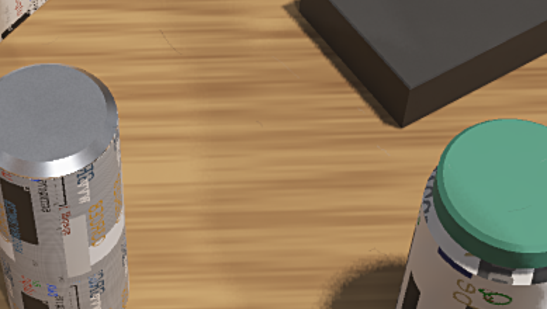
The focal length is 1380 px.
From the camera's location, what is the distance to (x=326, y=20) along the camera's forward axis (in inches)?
27.07

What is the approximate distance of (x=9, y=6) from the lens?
67.9 centimetres

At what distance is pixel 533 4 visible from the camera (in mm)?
680

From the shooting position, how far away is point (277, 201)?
0.643m

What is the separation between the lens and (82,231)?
1.711 ft

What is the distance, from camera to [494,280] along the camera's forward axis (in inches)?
20.02

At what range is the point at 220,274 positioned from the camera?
0.618 meters

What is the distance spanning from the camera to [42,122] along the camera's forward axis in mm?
496
